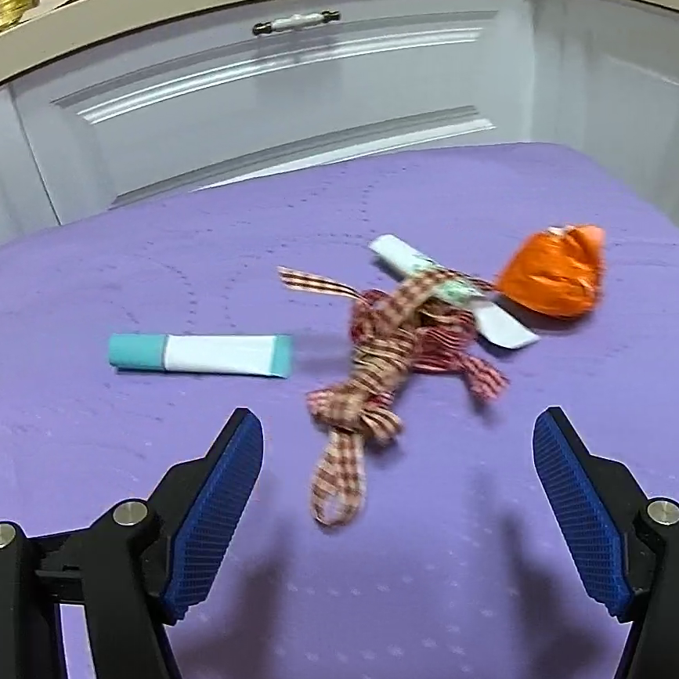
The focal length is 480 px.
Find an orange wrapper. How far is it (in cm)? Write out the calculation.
Pixel: (552, 275)
Endpoints: (547, 315), (550, 228)
Apparent size = sqrt((550 - 547)^2 + (315 - 228)^2) = 87 px
Physical size ≈ 3.8 cm
Distance = focal length * physical size / apparent size = 480 * 3.8 / 87 = 21.0 cm
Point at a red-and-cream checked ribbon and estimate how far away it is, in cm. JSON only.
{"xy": [399, 331], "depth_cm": 18.6}
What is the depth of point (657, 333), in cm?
20.9
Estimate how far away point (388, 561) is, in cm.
14.1
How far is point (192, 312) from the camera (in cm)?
23.8
